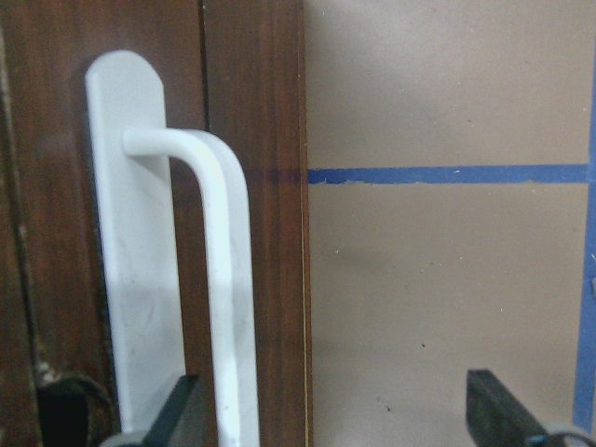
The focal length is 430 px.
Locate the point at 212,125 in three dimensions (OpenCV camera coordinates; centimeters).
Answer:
(-3.3, -3.8, 16.6)

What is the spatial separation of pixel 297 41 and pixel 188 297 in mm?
167

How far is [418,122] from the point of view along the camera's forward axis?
0.808ft

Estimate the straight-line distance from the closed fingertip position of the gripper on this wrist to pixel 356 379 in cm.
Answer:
13.4

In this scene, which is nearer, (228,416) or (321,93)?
(228,416)

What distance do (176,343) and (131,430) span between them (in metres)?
0.028

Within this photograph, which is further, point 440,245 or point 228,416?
point 440,245

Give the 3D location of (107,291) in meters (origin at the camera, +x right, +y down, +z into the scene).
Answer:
(-0.052, 0.018, 0.117)

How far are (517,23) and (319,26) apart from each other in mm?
107

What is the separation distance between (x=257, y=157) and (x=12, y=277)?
0.414 ft

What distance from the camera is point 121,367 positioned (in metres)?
0.121

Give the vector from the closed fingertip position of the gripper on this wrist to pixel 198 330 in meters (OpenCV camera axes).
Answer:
(-0.049, -0.019, -0.002)

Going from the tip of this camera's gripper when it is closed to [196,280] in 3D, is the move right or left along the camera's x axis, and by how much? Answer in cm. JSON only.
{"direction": "left", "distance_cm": 4.9}

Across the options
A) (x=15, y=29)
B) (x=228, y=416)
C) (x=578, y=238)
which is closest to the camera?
(x=15, y=29)

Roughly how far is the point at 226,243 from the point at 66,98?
2.06 inches

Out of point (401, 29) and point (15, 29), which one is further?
point (401, 29)

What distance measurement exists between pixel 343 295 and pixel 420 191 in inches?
3.23

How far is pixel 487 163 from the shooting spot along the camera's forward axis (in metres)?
0.238

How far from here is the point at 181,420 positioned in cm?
11.9

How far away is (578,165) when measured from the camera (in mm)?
223

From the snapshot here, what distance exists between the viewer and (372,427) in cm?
28.6

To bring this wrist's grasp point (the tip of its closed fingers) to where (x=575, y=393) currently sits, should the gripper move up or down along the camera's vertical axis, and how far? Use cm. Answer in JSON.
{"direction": "down", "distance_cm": 3.6}

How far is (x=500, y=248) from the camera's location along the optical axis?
24.2 cm

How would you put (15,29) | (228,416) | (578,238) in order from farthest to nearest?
(578,238) → (228,416) → (15,29)

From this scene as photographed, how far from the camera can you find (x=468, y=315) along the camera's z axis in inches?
9.98

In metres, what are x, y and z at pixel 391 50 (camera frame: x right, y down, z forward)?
(0.052, -0.099, 0.245)

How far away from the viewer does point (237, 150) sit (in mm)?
184
